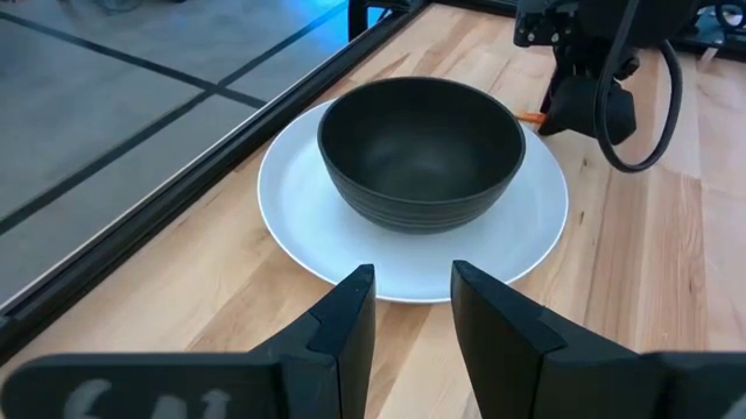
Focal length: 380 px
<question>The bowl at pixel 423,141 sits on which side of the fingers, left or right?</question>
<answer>right</answer>
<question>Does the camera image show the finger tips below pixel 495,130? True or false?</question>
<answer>true</answer>
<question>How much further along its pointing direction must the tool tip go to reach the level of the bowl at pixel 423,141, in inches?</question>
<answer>9.6</answer>
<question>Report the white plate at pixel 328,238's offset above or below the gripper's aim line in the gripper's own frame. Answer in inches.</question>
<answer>down 2.5</answer>
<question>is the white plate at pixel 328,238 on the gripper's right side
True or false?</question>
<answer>false</answer>
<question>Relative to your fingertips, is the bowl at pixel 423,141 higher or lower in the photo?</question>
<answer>higher</answer>
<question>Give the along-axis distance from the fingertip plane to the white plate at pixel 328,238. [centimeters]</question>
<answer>17.6</answer>
